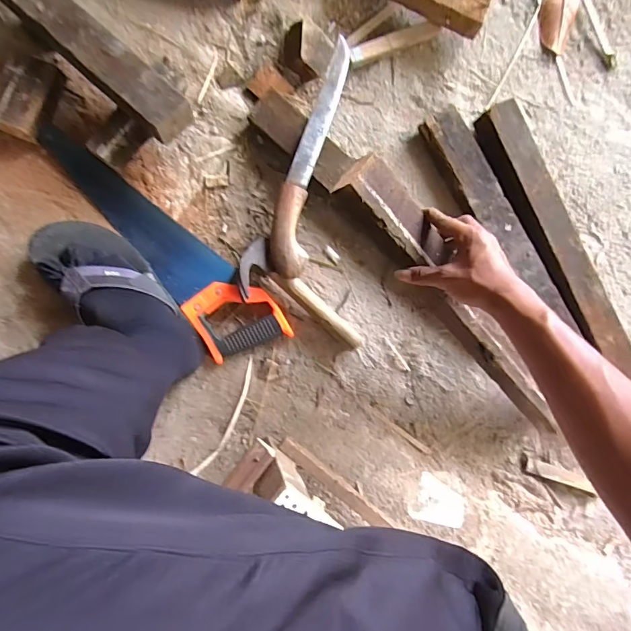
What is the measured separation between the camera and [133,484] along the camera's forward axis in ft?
0.86

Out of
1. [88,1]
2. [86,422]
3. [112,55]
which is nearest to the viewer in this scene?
[86,422]

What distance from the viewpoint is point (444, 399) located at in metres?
0.70

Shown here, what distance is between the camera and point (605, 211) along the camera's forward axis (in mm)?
751

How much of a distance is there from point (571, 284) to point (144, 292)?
0.64 metres

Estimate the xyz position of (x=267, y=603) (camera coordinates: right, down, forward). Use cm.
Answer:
(-2.5, 15.2, 23.1)

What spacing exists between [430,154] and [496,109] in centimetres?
11.6

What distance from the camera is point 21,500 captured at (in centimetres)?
19.6

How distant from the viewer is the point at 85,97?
2.093 ft

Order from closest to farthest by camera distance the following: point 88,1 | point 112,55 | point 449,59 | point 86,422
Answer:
point 86,422, point 112,55, point 88,1, point 449,59

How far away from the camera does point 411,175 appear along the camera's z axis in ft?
2.36

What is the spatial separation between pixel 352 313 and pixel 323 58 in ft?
1.32

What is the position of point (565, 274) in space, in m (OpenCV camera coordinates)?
(0.390, -0.063, 0.685)

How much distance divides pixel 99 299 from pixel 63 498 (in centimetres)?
40.2

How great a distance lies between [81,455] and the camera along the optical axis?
0.848 feet

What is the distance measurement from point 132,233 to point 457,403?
561 millimetres

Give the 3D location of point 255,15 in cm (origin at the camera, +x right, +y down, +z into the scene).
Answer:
(-9.2, -46.5, 68.2)

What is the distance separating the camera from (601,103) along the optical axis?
76.8 centimetres

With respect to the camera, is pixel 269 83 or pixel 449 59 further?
pixel 449 59

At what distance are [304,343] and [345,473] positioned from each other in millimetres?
207

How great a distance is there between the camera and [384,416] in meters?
0.69

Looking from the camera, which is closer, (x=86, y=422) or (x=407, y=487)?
(x=86, y=422)

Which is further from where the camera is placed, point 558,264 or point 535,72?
point 535,72
